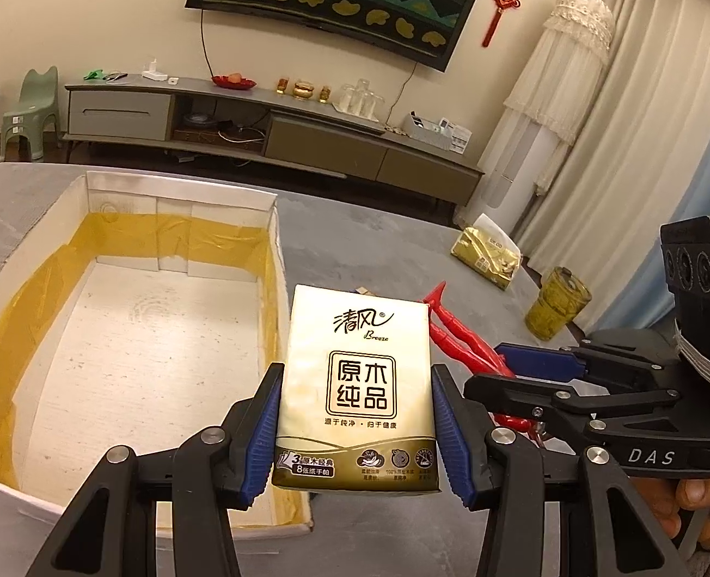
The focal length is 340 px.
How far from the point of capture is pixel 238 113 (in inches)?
61.36

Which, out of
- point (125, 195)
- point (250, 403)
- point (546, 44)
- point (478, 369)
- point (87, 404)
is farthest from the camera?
point (546, 44)

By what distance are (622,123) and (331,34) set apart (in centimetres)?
165.6

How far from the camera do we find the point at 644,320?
1.193 meters

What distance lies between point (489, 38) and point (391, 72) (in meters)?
0.677

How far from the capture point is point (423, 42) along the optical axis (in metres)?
1.384

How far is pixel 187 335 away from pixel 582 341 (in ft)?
1.126

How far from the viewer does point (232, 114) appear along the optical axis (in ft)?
5.104

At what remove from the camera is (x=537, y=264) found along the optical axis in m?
1.857

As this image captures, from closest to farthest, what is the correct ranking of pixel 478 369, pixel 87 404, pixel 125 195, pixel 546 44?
1. pixel 478 369
2. pixel 87 404
3. pixel 125 195
4. pixel 546 44

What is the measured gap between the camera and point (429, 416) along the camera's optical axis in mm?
103

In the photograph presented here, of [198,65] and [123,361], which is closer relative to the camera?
[123,361]

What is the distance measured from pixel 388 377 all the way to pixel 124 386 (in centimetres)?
25.7

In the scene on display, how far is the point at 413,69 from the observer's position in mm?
1576

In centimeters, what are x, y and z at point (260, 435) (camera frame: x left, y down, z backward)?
(2.5, 4.0, -8.2)

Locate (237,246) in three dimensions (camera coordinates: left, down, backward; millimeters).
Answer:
(132, -47, -358)

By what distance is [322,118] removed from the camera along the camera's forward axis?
55.13 inches

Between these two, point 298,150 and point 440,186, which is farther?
point 440,186

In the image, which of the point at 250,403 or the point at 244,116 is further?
the point at 244,116

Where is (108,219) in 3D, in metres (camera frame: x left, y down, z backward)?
(0.277, -0.076, -0.296)

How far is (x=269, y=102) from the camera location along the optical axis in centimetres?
130.5

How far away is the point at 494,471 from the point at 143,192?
1.201ft

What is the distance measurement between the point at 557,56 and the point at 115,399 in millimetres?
2109
